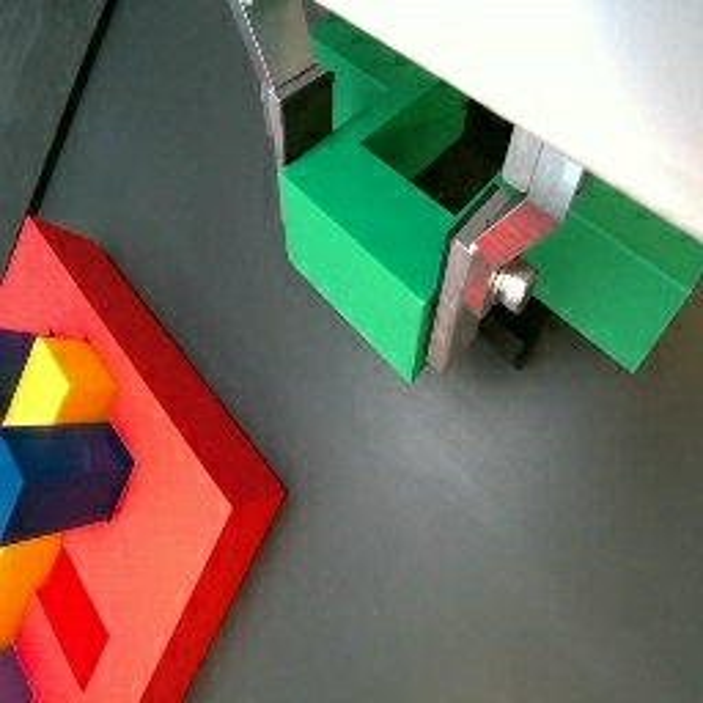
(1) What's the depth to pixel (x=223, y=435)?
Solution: 257 millimeters
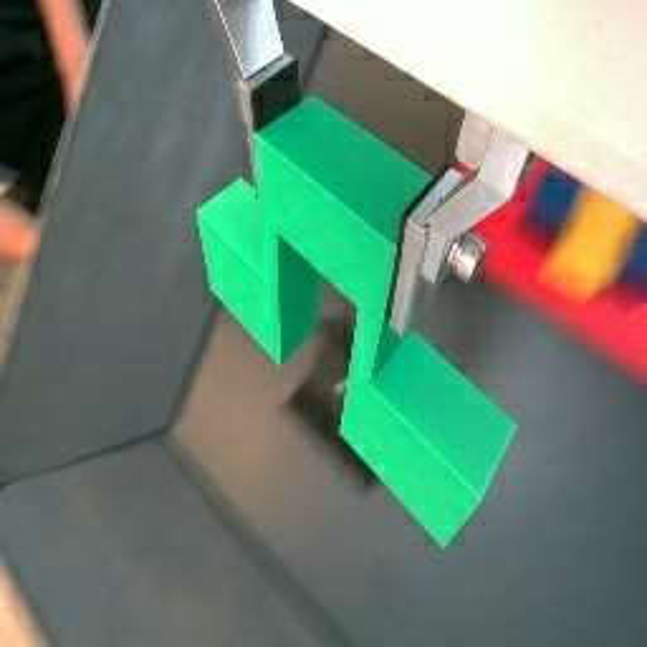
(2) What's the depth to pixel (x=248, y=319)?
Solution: 211 millimeters
